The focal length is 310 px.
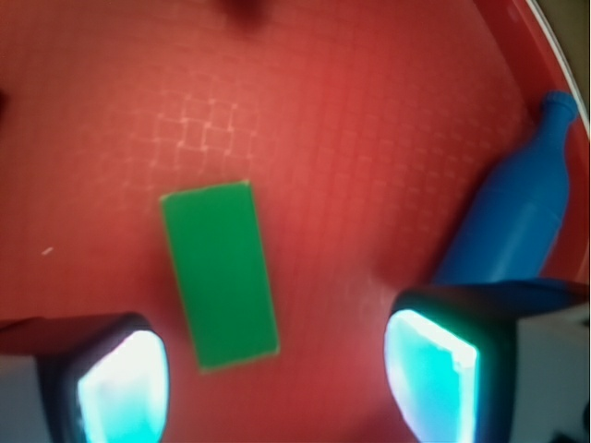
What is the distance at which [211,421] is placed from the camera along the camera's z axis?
12.4 centimetres

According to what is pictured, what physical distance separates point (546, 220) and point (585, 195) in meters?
0.058

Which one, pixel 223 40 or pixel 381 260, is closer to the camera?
pixel 223 40

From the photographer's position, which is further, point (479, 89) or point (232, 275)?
point (479, 89)

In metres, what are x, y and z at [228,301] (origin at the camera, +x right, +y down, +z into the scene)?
(-0.017, 0.025, 0.101)

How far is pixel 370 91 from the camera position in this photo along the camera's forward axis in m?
0.118

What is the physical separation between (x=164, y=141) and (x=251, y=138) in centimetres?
3.1

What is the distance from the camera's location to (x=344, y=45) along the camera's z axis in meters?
0.114

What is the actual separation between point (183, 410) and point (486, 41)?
20.6 centimetres

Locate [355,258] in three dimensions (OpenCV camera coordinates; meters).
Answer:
(0.031, 0.014, 0.127)

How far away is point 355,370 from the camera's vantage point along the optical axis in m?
0.134

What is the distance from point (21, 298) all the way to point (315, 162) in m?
0.120

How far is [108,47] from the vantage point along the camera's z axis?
0.323 ft

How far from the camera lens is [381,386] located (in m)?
0.138

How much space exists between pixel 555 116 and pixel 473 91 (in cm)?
3.6

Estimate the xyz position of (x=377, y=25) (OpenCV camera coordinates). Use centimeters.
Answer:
(3.8, -7.9, 11.5)

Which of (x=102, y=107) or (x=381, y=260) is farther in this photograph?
(x=381, y=260)

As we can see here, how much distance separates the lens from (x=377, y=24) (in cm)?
11.5

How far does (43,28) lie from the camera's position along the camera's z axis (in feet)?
0.306

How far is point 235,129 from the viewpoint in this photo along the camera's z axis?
0.111 meters
